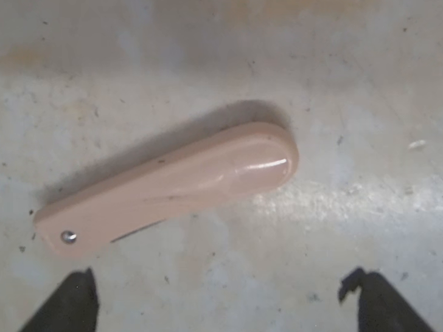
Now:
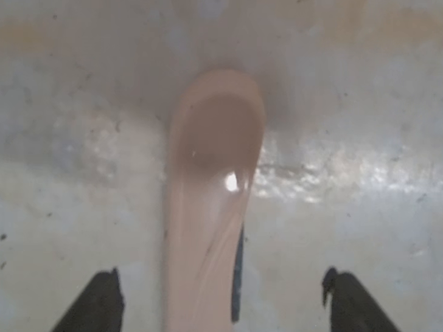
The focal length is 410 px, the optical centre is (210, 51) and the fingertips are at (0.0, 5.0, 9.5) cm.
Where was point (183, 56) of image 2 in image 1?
[131, 52]
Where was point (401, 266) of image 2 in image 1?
[342, 205]
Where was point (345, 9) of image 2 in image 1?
out of view
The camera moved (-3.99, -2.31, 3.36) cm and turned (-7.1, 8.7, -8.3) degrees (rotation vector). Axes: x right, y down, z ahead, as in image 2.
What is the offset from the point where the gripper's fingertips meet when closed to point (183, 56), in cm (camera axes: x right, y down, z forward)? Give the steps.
Match in image 1: (131, 52)
Lens distortion: small
Without the rotation = (131, 52) rotated by (7.1, -8.7, 8.3) degrees = (68, -17)
Disparity in x = 68 - 183 = -115 px
Pixels from centre = 68 - 210 = -142 px
Depth = (focal length × move right - pixels from centre × move ahead) / disparity = (410 × (-3.99) - (-142) × 3.36) / (-115) = (-1635.9 - (-477.12)) / (-115) = -1158.78 / (-115) = 10.1 cm
Right of the camera = (x - centre x) × depth / focal length = (183 - 210) × 10.1 / 410 = -0.7 cm
Down from the camera = (y - centre y) × depth / focal length = (56 - 51) × 10.1 / 410 = 0.1 cm
From the fingertips = (right, down, depth) - fingertips = (-0.7, 0.1, 10.1) - (0.0, 5.0, 9.5) = (-0.7, -4.9, 0.6) cm
Is that point where the fingertips would close? no
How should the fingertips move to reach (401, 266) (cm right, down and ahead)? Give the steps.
Match in image 1: (342, 205)
Lens distortion: small
Without the rotation = (342, 205) rotated by (7.1, -8.7, 8.3) degrees = (254, 157)
Disparity in x = 254 - 401 = -147 px
Pixels from centre = 254 - 210 = 44 px
Depth = (focal length × move right - pixels from centre × move ahead) / disparity = (410 × (-3.99) - 44 × 3.36) / (-147) = (-1635.9 - 147.84) / (-147) = -1783.74 / (-147) = 12.1 cm
Right of the camera ≈ 5.7 cm
Down from the camera ≈ 6.0 cm
From the fingertips = (right, down, depth) - fingertips = (5.7, 6.0, 12.1) - (0.0, 5.0, 9.5) = (5.7, 1.0, 2.6) cm
Is that point where the fingertips would close? no
